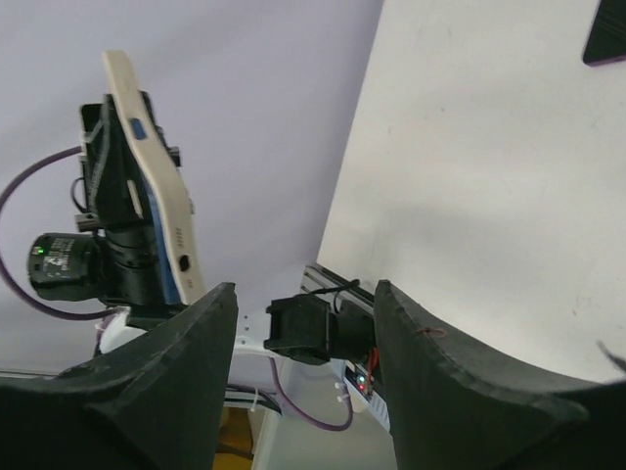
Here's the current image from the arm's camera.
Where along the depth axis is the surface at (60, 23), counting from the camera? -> The surface at (60, 23) appears at a camera distance of 66.8 cm.
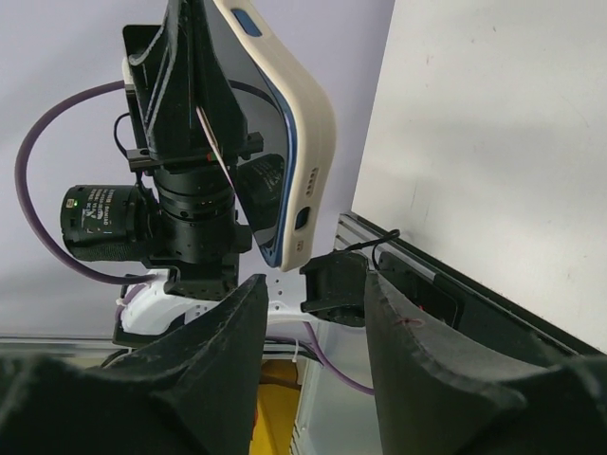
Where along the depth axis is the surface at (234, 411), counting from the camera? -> The surface at (234, 411) appears at a camera distance of 8.8 cm.
